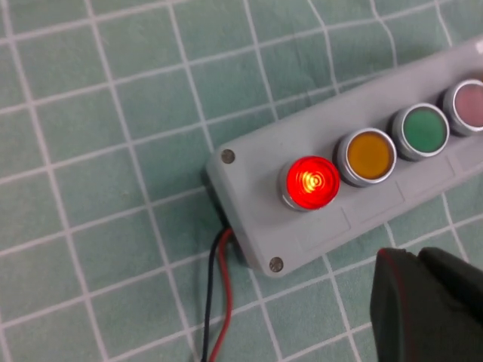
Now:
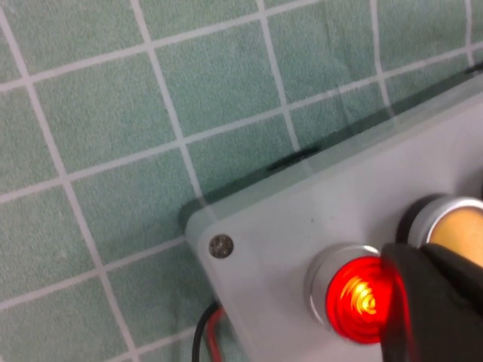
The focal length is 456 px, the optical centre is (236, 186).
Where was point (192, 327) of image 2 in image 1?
[208, 249]
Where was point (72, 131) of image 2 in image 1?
[135, 114]
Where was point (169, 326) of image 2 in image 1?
[192, 248]
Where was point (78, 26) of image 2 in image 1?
[142, 50]
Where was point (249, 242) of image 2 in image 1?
[244, 154]
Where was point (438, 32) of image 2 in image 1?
[373, 58]
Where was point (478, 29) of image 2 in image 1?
[401, 55]
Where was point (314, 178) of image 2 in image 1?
[281, 121]
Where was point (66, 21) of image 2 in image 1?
[135, 47]
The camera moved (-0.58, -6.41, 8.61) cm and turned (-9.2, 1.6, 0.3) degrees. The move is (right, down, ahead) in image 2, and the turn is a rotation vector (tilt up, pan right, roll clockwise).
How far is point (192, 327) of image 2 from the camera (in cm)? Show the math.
Same point in image 1: (208, 249)
Lens distortion: small
Without the rotation = (208, 249) rotated by (9.2, -1.6, -0.3) degrees = (196, 176)
Disparity in y = 176 − 327 = -151 px
Pixels from centre = 176 − 186 = -10 px
Depth = (focal length × move down − pixels from centre × move ahead) / disparity = (456 × (-6.41) − (-10) × 8.61) / (-151) = (-2922.96 − (-86.1)) / (-151) = -2836.86 / (-151) = 18.8 cm
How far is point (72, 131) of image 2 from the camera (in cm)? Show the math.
Same point in image 1: (135, 114)
Lens distortion: small
Without the rotation = (135, 114) rotated by (9.2, -1.6, -0.3) degrees = (117, 36)
Disparity in y = 36 − 131 = -95 px
Pixels from centre = 36 − 186 = -150 px
Depth = (focal length × move down − pixels from centre × move ahead) / disparity = (456 × (-6.41) − (-150) × 8.61) / (-95) = (-2922.96 − (-1291.5)) / (-95) = -1631.46 / (-95) = 17.2 cm
